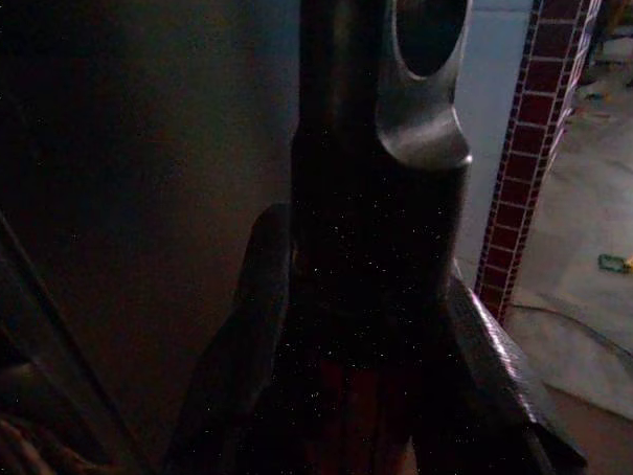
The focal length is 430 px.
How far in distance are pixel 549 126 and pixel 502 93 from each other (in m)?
0.08

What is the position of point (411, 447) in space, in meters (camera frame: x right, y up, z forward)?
(0.017, -0.037, 0.075)

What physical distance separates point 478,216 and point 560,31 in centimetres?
30.9

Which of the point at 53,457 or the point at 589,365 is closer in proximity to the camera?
the point at 53,457

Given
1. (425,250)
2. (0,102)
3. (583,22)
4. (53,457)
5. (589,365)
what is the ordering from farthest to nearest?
(589,365) > (53,457) > (583,22) > (0,102) > (425,250)

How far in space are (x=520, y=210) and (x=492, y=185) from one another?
62 millimetres

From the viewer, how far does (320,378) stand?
2.60 inches

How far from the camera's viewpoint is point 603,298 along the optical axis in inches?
40.64

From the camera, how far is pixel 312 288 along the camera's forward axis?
0.06 m

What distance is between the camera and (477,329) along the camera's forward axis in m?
0.06

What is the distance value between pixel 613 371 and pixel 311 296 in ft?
3.47

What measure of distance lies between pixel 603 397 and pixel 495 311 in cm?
27.9

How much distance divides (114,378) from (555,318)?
3.104ft

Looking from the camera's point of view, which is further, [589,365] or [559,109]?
[589,365]

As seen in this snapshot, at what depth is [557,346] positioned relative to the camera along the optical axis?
93.1cm

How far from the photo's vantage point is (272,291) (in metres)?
0.07

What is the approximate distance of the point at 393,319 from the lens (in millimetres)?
61

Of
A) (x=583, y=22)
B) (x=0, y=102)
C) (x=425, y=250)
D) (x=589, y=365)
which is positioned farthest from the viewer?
(x=589, y=365)

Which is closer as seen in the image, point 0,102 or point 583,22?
point 0,102

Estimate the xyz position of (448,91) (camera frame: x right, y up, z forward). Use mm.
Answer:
(19, 21, 62)

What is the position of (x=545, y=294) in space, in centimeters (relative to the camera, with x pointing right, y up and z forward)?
(58.1, -14.5, 105.9)

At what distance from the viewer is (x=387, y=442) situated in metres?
0.07

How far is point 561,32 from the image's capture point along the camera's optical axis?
54.7 cm
